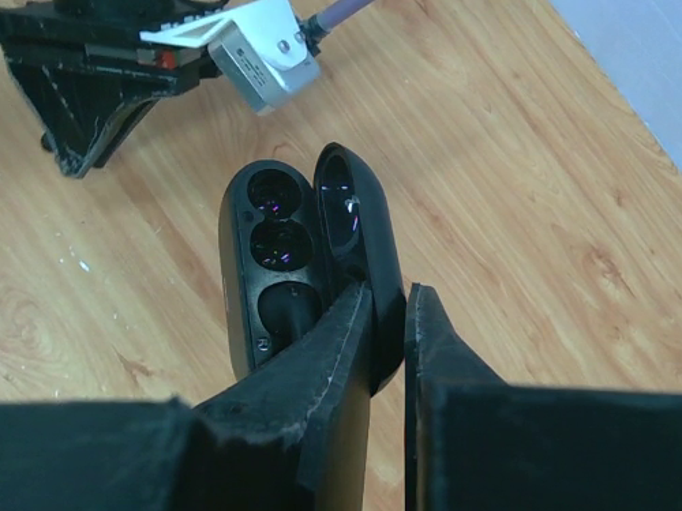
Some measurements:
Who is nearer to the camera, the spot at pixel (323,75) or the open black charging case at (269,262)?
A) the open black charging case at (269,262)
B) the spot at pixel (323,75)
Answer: A)
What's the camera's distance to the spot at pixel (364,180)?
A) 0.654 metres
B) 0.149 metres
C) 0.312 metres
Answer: B)
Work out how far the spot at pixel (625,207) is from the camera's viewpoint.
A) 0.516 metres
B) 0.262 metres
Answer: A)
